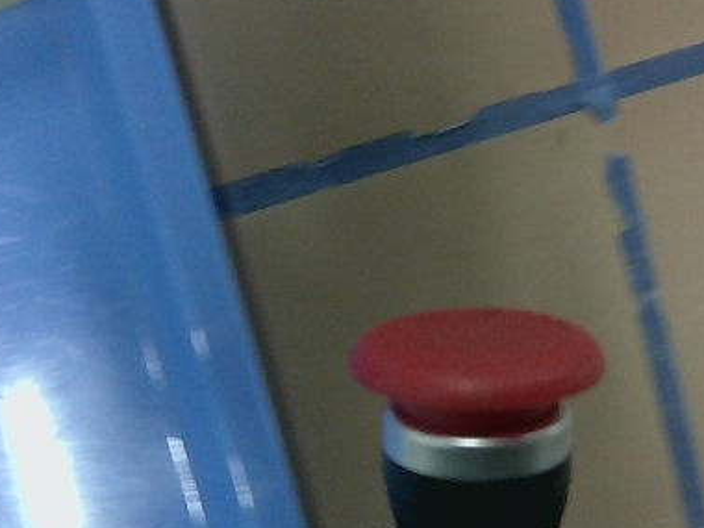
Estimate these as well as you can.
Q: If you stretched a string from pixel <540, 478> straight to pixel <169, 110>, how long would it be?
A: Approximately 13.3cm.
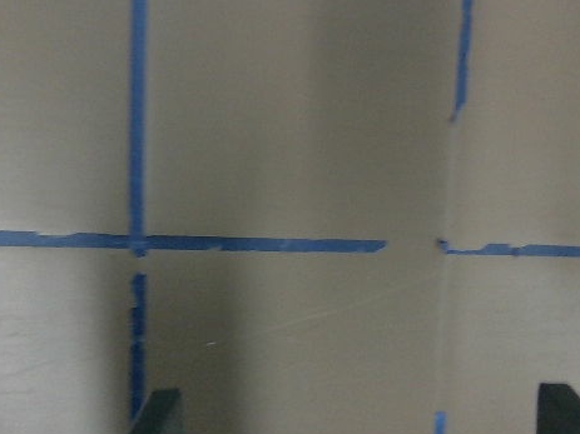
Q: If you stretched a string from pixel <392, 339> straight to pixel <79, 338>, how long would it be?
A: Approximately 24.4cm.
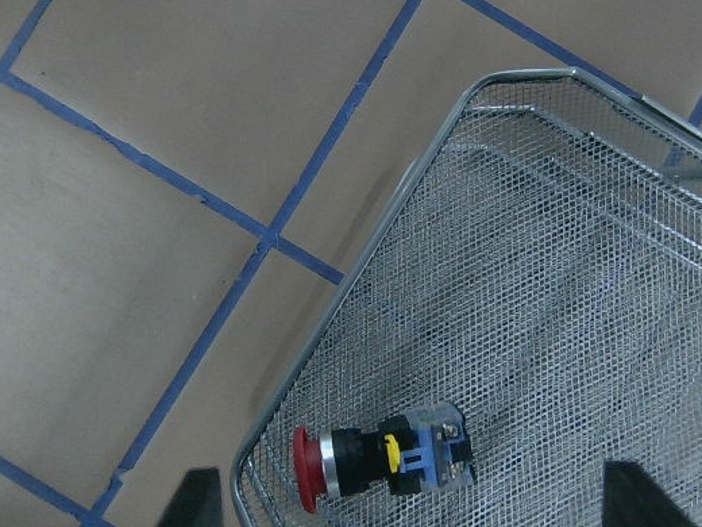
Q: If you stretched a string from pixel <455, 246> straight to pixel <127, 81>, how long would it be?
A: Approximately 27.4cm.
